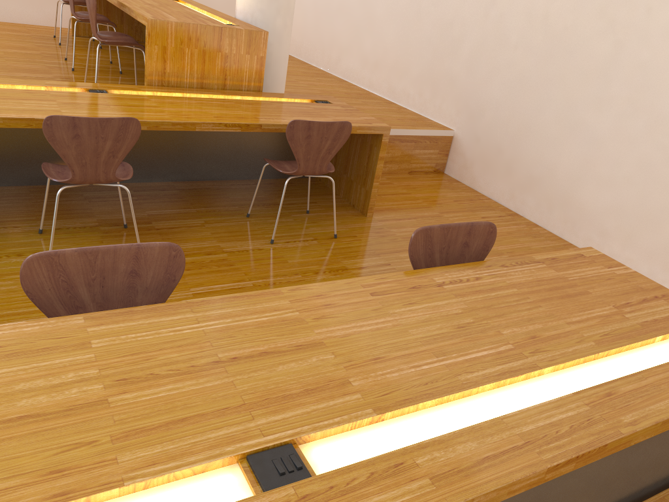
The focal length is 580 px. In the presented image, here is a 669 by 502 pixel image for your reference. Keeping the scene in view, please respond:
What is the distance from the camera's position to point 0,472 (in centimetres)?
92

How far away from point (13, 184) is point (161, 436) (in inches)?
112

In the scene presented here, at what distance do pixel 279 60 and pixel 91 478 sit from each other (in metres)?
3.81

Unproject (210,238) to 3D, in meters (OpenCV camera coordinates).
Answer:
(-0.67, -0.07, 3.14)

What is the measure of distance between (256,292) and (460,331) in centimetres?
55

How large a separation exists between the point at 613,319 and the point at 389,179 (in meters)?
2.99

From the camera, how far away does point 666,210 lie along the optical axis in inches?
134

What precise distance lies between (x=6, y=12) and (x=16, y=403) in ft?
20.8

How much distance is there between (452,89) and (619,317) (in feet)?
11.4

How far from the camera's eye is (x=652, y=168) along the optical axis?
3.44 meters

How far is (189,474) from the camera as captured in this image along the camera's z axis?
99 centimetres

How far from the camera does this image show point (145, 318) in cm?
135

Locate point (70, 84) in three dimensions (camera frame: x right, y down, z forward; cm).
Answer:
(-146, -92, 320)

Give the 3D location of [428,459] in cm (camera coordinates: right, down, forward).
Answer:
(18, 39, 109)

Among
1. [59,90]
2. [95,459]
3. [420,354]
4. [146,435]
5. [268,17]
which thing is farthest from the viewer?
[268,17]

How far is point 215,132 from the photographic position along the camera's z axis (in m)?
3.78

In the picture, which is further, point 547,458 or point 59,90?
point 59,90

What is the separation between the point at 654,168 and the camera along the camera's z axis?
3.43 m

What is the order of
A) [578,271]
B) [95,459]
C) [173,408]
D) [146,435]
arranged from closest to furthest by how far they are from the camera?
[95,459] < [146,435] < [173,408] < [578,271]

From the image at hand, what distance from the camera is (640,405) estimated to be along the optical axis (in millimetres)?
1360

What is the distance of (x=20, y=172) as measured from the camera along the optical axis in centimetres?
332

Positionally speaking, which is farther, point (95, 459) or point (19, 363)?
point (19, 363)

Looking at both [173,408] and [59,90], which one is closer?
[173,408]
